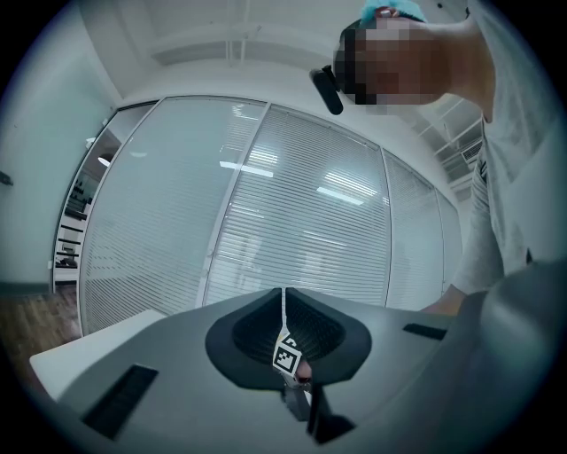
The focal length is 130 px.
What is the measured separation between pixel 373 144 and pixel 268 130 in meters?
0.927

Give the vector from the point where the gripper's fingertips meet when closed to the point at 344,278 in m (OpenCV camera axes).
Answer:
(0.321, 0.231, 0.552)

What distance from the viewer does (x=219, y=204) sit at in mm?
615

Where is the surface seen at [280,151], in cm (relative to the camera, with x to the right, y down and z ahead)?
(-1.9, -46.2, 75.7)

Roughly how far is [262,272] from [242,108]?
113.3 cm

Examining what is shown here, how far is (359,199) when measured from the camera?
0.788 meters

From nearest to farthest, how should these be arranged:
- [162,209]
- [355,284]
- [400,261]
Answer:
[162,209]
[355,284]
[400,261]

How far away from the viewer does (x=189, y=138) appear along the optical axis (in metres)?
0.658

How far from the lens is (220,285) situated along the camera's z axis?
554 millimetres

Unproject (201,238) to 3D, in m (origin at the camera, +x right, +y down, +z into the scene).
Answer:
(-0.383, 0.059, 0.568)

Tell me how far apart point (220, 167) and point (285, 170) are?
0.367 meters

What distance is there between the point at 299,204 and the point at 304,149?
398 millimetres

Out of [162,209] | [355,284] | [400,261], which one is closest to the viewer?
[162,209]

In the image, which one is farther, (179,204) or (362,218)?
(362,218)

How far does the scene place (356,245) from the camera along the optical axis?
0.717 meters

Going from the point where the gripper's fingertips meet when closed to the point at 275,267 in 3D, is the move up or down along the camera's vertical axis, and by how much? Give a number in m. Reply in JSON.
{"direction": "down", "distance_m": 0.141}

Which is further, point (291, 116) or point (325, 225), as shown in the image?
point (291, 116)

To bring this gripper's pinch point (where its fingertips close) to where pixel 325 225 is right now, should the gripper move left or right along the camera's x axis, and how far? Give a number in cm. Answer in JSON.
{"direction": "right", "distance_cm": 22.1}

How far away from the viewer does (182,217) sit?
56.9 centimetres

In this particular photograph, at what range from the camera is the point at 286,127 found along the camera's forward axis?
2.671ft

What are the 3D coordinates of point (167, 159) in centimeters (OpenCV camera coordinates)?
(-69.7, -40.6, 60.6)

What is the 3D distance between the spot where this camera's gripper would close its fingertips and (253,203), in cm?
59.6

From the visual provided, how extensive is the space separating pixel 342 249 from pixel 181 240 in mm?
828

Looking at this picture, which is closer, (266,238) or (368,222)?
(266,238)

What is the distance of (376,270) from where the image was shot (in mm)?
708

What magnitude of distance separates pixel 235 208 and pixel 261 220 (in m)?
0.144

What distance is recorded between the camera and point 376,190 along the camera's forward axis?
0.843 m
